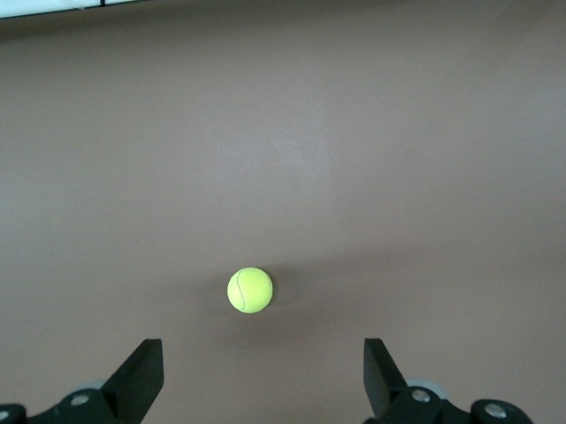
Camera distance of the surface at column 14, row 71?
about 524 mm

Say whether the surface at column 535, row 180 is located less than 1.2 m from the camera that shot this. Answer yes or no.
yes

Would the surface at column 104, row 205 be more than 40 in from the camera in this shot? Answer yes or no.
no

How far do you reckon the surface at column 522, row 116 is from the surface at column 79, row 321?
about 770 mm

